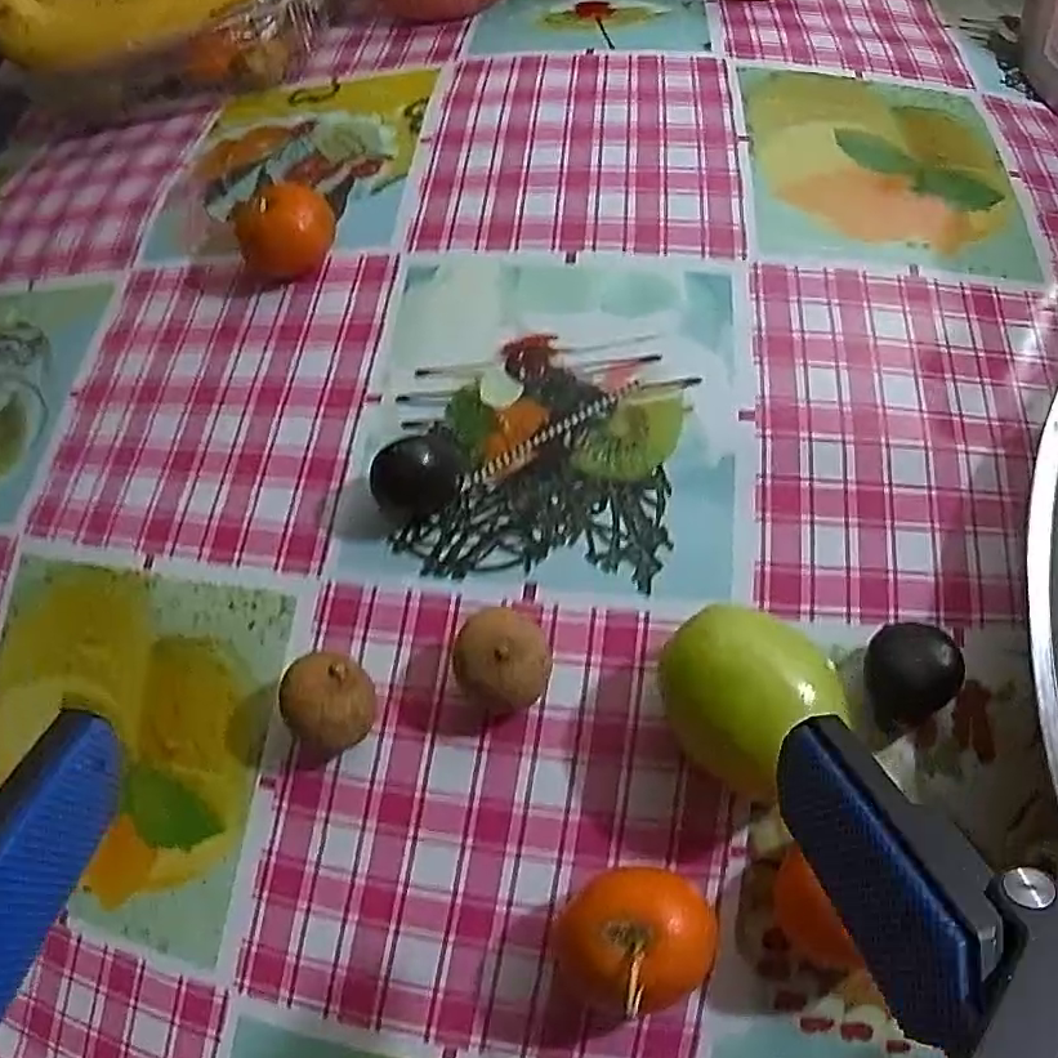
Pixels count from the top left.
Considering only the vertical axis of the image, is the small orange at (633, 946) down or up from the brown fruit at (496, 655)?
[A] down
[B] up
A
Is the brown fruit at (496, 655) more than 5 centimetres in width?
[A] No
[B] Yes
A
